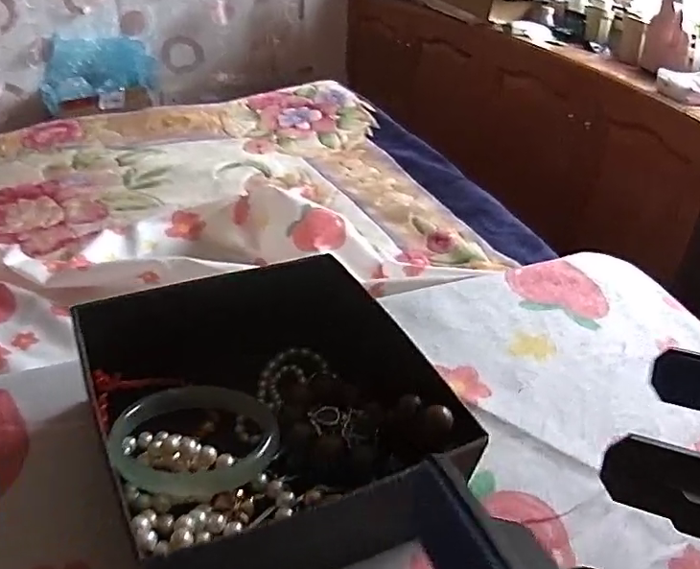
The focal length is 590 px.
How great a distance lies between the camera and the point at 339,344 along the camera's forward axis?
0.945ft

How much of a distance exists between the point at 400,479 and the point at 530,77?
1.560 meters

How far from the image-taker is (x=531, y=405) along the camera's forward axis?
303mm

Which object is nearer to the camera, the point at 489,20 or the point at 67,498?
the point at 67,498

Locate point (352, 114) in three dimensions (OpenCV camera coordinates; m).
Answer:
(0.017, -0.395, 1.349)

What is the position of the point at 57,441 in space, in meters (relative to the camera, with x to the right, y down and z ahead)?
(-0.130, 0.072, 0.237)

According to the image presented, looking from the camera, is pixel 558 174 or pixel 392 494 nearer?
pixel 392 494

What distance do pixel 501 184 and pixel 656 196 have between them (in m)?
0.541

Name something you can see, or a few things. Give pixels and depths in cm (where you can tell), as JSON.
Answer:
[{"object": "jade bangle", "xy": [200, 434]}, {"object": "black jewelry box", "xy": [275, 420], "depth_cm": 24.9}, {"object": "strawberry-print cloth", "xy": [565, 326], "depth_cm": 36.4}]

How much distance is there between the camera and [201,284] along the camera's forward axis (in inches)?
10.07

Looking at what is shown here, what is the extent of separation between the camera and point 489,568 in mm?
84

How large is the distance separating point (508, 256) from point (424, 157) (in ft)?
1.205

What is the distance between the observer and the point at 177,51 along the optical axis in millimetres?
1887

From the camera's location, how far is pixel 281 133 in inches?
50.60

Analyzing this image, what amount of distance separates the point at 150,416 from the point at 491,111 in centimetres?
163.8

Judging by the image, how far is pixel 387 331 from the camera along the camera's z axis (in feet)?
0.829

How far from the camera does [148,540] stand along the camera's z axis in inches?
7.11

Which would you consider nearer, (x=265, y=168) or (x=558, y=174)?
(x=265, y=168)
